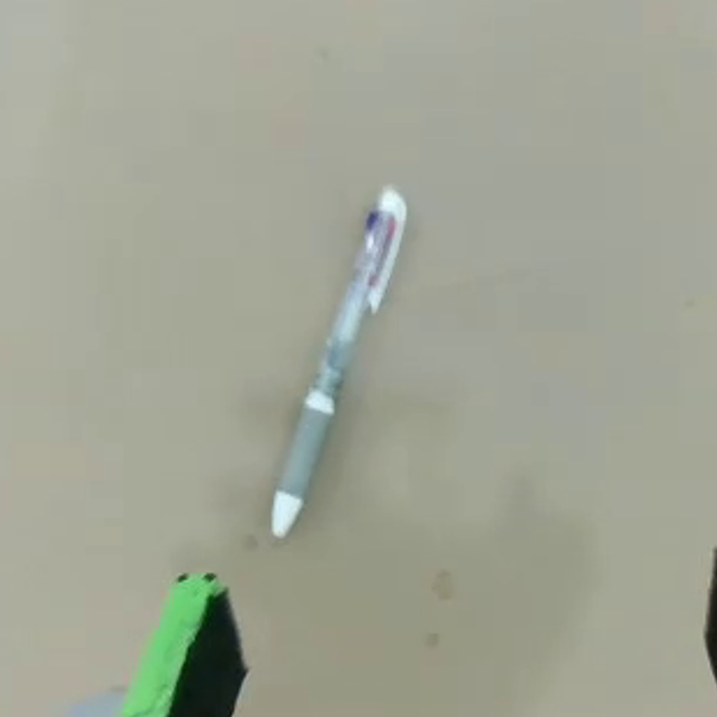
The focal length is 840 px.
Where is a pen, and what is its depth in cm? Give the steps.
Location: (388, 219)
Endpoints: (279, 537), (397, 193)
Span in the image = √((397 − 279)² + (537 − 193)²) = 364 px
Real span ≈ 14.4 cm
Distance from the camera = focal length × real span ÷ span in the image = 840 × 14.4 ÷ 364 = 33.2 cm
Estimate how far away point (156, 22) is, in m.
0.33
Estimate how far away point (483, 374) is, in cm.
33.7
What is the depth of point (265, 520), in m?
0.31
